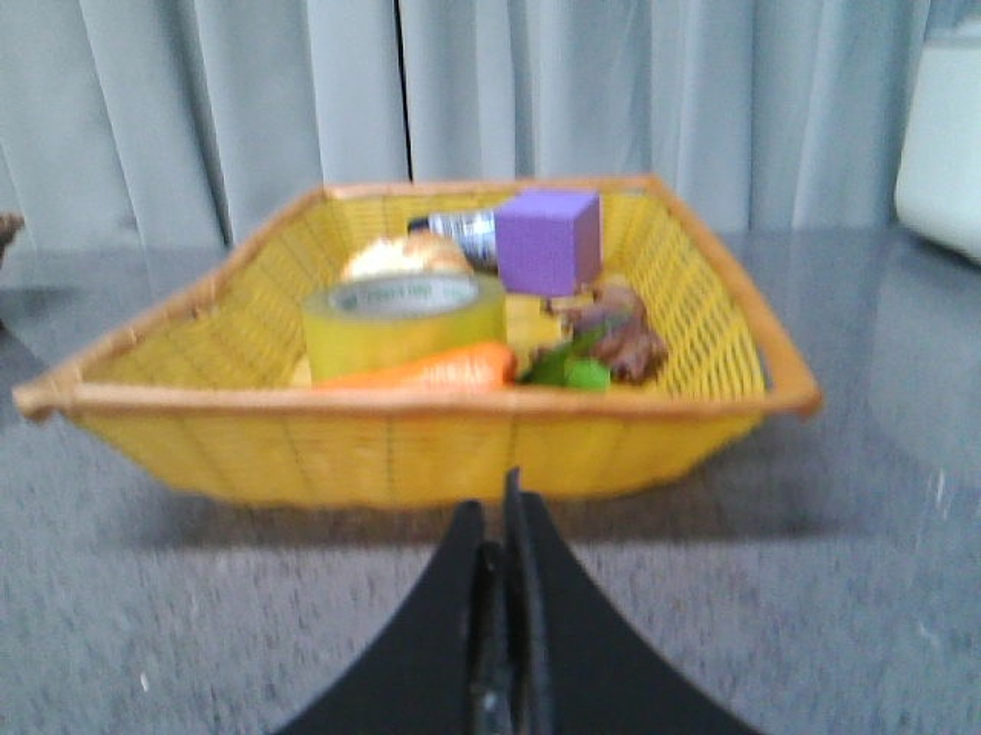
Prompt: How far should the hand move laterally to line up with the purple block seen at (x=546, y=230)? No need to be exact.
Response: 4 cm right

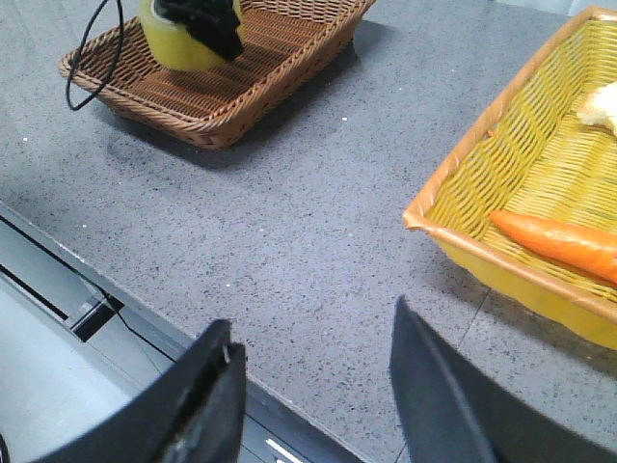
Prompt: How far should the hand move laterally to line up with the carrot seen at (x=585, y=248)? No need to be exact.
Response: 19 cm right

